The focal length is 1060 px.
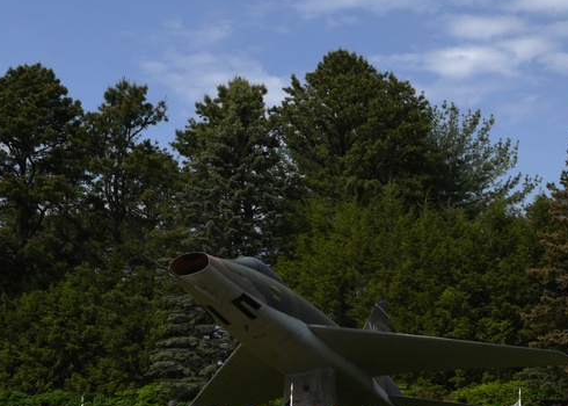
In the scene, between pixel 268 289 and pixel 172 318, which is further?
pixel 172 318

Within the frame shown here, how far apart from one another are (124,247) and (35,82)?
10.5 m

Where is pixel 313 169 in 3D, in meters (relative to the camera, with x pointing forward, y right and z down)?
(63.03, 1.74, -1.97)

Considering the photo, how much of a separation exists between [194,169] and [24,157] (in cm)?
1367

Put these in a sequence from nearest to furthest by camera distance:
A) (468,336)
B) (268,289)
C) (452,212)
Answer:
(268,289), (468,336), (452,212)

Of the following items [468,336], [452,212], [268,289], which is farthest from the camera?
[452,212]

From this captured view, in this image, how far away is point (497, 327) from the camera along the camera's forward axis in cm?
4699

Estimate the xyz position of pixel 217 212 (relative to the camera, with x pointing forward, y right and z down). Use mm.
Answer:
(48202, -3044, 447)

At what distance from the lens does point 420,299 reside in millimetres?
47266

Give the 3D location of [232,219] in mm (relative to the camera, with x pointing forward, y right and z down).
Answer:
(47483, -2321, 749)

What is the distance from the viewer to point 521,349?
2847cm

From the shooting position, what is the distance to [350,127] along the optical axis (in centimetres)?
6255

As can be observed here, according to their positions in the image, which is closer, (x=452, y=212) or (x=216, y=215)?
(x=216, y=215)

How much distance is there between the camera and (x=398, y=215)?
5245 centimetres

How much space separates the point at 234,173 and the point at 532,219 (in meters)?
14.3

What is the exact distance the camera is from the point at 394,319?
47.0 meters

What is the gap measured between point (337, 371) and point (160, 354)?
20879 mm

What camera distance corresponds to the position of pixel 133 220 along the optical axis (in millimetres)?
62595

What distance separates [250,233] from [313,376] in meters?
21.0

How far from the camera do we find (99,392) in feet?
166

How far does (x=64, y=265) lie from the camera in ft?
194

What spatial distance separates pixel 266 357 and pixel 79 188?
3407 centimetres

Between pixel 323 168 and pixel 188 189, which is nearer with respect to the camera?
pixel 188 189
